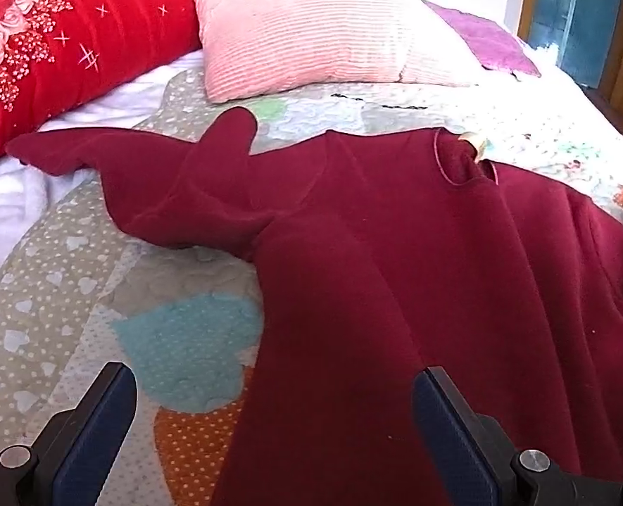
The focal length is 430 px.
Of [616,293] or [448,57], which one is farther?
[448,57]

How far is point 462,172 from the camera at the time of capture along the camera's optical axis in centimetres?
35.8

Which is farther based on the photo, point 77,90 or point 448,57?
point 448,57

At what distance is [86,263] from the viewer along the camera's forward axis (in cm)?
28.1

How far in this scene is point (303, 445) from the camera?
0.608 ft

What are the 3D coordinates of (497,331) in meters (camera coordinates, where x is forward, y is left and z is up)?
(0.242, -0.112, -0.046)

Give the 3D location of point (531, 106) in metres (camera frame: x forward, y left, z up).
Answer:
(0.580, -0.342, 0.224)

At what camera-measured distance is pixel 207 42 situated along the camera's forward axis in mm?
490

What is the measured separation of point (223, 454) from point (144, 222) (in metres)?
0.17

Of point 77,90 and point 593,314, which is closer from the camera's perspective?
point 593,314

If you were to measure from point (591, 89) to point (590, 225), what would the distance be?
3.16 meters

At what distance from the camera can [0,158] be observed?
38.7 centimetres

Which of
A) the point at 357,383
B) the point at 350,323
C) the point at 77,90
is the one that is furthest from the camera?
the point at 77,90

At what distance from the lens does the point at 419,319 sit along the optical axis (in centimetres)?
25.1

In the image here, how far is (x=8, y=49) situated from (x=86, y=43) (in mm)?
110

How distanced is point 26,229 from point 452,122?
46.8 centimetres

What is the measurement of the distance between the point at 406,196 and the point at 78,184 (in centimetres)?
28.9

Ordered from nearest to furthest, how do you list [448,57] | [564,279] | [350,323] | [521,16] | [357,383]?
[357,383] → [350,323] → [564,279] → [448,57] → [521,16]

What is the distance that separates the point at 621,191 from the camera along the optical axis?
1.330ft

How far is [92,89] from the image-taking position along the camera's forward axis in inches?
18.63

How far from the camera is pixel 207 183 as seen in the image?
295 mm

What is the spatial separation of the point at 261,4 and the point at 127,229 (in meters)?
0.35

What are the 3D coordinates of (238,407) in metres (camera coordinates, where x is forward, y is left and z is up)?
(0.214, 0.037, -0.080)
